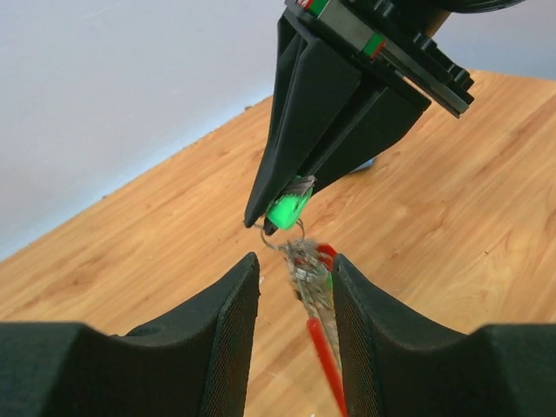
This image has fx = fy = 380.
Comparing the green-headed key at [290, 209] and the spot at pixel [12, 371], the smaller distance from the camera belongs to the spot at pixel [12, 371].
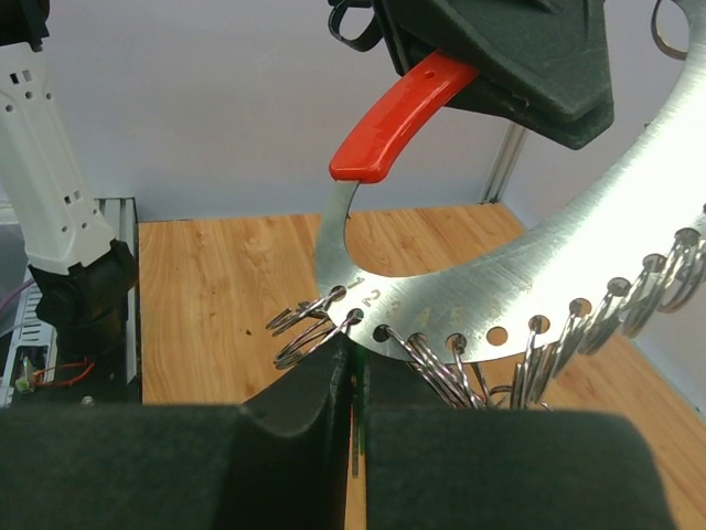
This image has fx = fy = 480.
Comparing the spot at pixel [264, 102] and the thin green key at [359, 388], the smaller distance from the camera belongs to the thin green key at [359, 388].
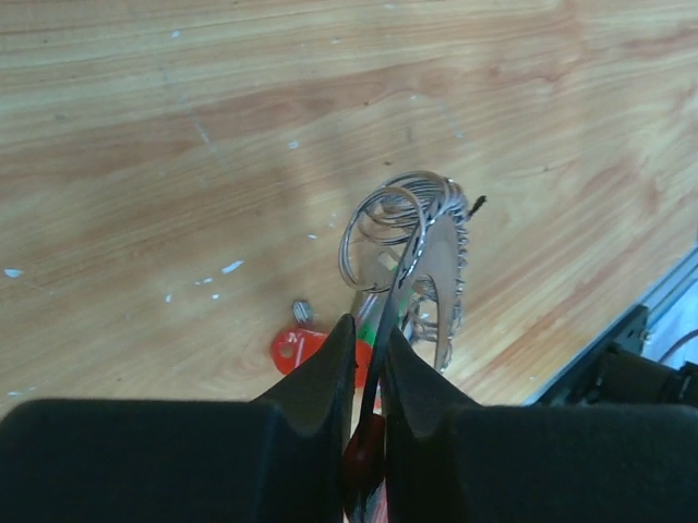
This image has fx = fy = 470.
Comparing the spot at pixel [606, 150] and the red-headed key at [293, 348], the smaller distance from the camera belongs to the red-headed key at [293, 348].
